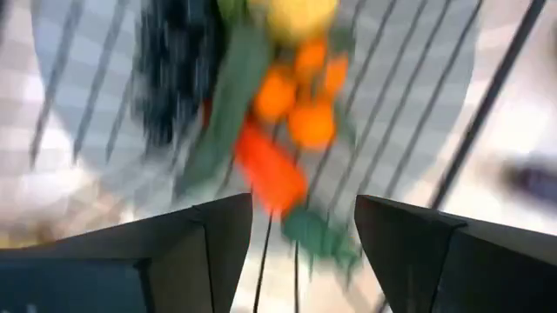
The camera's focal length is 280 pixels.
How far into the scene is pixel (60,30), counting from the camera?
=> 218 millimetres
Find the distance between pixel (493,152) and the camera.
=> 226 millimetres
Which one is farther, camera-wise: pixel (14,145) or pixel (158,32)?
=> pixel (14,145)
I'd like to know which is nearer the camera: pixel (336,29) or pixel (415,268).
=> pixel (415,268)
